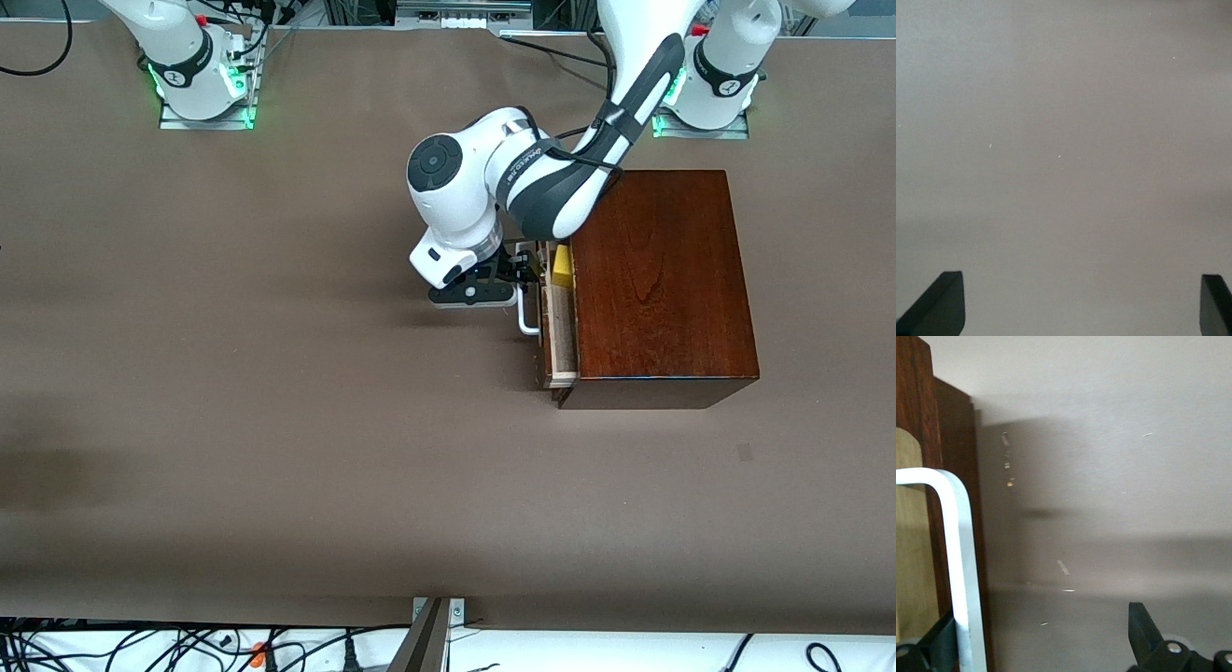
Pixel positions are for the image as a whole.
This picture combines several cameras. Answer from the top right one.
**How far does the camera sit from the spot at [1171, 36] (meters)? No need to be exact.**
That's 0.52 m.

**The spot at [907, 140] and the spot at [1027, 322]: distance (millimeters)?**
Around 325 mm.

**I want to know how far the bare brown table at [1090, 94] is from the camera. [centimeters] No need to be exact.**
The bare brown table at [1090, 94] sits about 55 cm away.

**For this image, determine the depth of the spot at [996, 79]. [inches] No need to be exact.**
It's 22 in away.

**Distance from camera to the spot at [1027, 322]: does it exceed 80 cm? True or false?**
false

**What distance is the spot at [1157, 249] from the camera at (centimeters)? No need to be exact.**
Looks like 59 cm.

